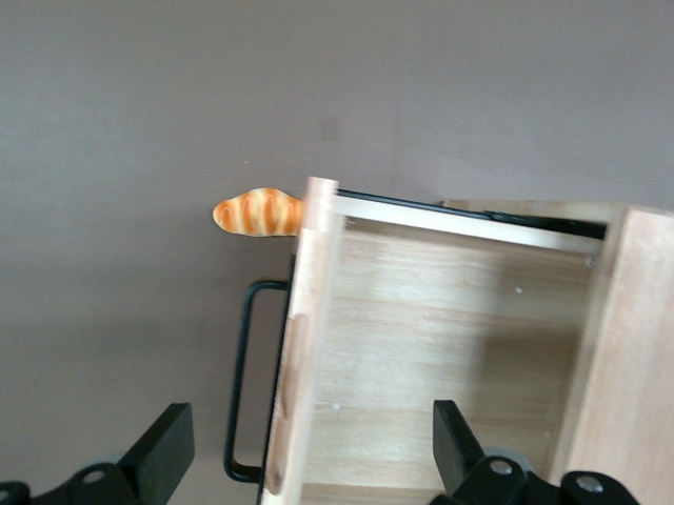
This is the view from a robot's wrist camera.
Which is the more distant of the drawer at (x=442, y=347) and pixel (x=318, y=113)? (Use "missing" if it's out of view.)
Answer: Pixel (x=318, y=113)
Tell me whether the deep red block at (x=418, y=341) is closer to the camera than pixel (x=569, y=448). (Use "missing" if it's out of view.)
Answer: missing
